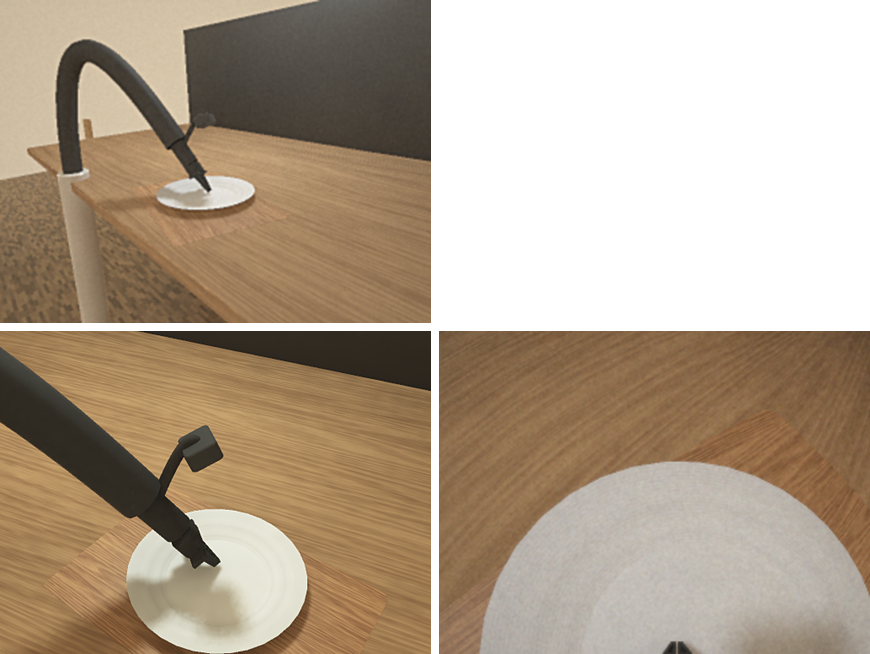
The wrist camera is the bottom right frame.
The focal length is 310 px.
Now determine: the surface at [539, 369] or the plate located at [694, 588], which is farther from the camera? surface at [539, 369]
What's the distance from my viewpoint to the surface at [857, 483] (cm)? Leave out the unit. 24.0
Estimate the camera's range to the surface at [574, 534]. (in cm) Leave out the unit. 16.0
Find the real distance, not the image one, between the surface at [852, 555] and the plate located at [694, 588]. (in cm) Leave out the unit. 13.3
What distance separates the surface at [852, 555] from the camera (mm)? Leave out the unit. 196
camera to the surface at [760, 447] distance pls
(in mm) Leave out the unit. 237
